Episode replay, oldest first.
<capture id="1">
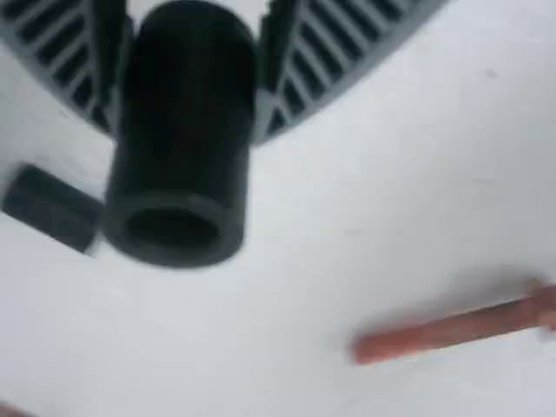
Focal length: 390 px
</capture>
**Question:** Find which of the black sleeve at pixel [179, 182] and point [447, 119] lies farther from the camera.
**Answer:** point [447, 119]

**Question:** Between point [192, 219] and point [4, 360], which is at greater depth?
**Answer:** point [4, 360]

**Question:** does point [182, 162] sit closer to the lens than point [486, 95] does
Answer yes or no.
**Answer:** yes

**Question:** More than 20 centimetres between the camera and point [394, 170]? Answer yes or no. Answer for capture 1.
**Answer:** yes

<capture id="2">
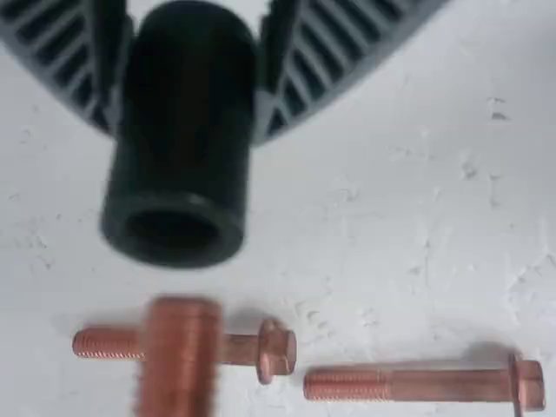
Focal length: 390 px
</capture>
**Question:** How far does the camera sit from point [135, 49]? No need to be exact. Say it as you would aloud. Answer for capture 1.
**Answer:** eleven centimetres

